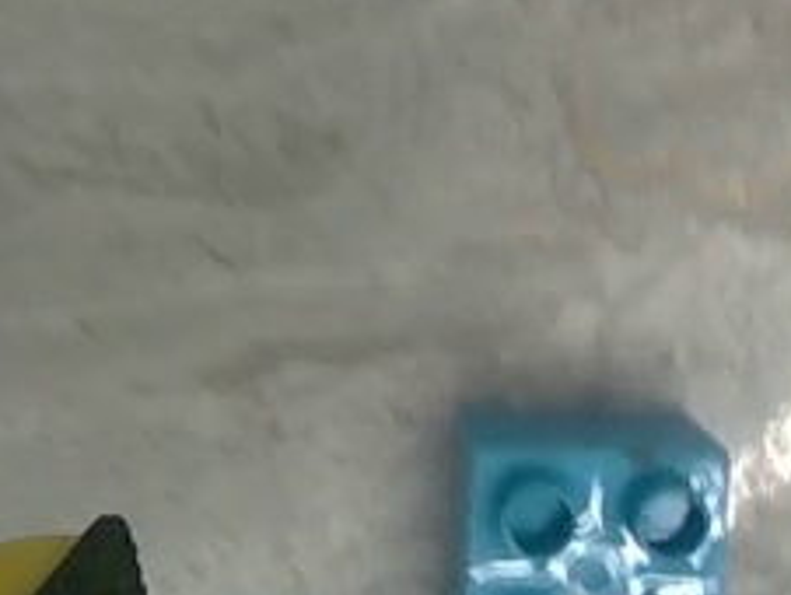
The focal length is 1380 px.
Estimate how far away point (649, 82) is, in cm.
18.4
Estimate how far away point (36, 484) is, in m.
0.173
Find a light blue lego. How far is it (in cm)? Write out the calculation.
Location: (596, 516)
Edges: (461, 558), (723, 564)
Span in the image = sqrt((723 - 461)^2 + (564 - 558)^2) = 262 px
Physical span: about 3.2 cm
Distance from the camera = focal length * physical span / span in the image = 1380 * 3.2 / 262 = 16.9 cm
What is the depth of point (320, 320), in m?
0.178
